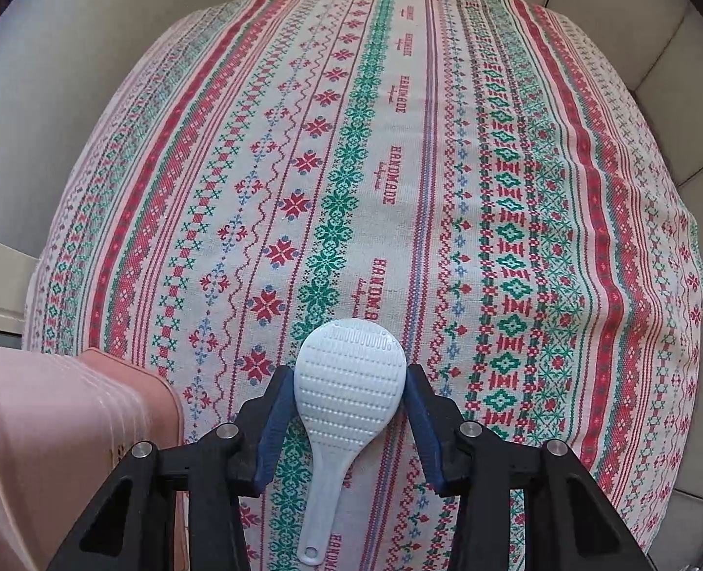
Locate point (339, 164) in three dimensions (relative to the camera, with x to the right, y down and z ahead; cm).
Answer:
(-0.7, -6.7, 15.6)

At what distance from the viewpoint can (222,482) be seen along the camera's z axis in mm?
55

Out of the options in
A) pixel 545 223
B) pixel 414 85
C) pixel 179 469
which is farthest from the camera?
pixel 414 85

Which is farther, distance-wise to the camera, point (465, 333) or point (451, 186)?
point (451, 186)

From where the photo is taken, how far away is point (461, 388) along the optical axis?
123 mm

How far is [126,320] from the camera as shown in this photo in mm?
141

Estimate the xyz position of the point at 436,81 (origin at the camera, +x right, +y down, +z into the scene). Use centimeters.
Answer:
(5.9, -14.3, 16.8)

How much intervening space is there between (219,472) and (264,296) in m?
0.091

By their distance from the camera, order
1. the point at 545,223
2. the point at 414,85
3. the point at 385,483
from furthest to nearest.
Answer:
the point at 414,85, the point at 545,223, the point at 385,483

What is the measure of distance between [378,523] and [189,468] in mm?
103

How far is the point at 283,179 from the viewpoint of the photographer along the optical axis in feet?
0.514

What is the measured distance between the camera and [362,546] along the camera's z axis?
108 mm

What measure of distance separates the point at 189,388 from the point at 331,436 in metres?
0.078

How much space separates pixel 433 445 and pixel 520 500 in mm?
97

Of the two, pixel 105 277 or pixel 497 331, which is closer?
pixel 497 331

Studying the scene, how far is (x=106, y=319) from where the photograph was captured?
0.142m

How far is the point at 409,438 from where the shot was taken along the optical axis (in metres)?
0.120

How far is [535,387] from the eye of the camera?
0.393 feet

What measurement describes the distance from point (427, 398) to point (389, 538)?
89 millimetres

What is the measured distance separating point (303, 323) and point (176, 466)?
0.279 feet

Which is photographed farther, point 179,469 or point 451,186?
point 451,186

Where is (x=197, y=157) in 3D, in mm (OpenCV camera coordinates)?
(-101, -85, 166)

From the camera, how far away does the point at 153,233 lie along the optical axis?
15.5cm
